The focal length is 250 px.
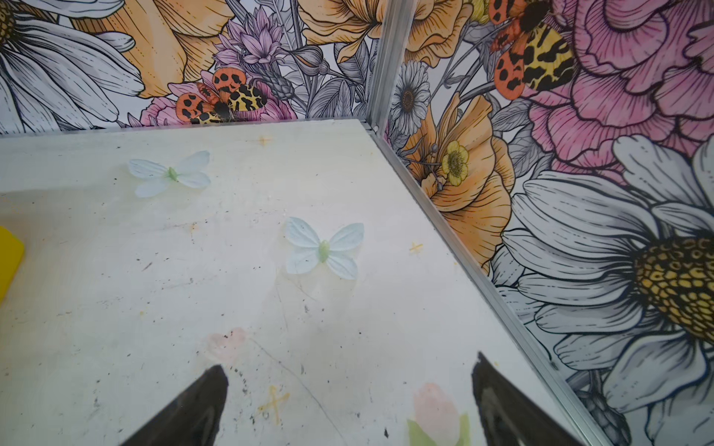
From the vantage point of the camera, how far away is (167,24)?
0.356 m

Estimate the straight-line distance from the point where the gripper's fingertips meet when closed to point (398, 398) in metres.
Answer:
0.164

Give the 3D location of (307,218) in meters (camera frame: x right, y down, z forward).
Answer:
(-0.058, -0.019, 0.338)

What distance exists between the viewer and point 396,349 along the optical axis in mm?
251

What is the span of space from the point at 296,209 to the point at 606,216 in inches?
13.47

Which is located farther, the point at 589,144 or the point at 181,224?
the point at 181,224

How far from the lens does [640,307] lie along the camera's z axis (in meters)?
0.234

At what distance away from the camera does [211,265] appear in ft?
0.903

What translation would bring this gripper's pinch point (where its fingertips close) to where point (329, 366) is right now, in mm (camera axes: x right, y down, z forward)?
(-19, 65, 138)

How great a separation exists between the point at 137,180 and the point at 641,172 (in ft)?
1.815

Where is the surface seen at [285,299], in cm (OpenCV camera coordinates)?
(-6.9, 6.6, 26.5)

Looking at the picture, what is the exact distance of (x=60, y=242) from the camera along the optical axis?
26.7 centimetres

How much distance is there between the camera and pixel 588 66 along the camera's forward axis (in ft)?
0.768

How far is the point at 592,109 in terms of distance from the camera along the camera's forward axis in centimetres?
23.7

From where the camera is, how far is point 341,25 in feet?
1.425

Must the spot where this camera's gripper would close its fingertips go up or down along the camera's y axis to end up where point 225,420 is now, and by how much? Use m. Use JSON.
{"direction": "down", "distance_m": 0.089}

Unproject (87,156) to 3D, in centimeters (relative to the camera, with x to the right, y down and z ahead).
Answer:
(-36.7, -10.2, 34.8)

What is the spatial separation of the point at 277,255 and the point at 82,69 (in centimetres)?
38.9

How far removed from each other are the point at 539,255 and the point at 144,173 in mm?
531

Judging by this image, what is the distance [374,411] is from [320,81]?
0.509 m

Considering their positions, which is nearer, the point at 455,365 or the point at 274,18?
the point at 455,365

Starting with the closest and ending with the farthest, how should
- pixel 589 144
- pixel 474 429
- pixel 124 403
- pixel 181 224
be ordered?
pixel 124 403 → pixel 474 429 → pixel 589 144 → pixel 181 224

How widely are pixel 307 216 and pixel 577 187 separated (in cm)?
30.7

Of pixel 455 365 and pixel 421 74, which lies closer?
pixel 455 365

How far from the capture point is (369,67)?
0.503 meters

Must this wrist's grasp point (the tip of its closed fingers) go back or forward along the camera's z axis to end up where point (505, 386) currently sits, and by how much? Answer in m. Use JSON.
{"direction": "back", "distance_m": 0.018}

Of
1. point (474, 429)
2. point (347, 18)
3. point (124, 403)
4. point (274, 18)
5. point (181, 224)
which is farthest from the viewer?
point (347, 18)
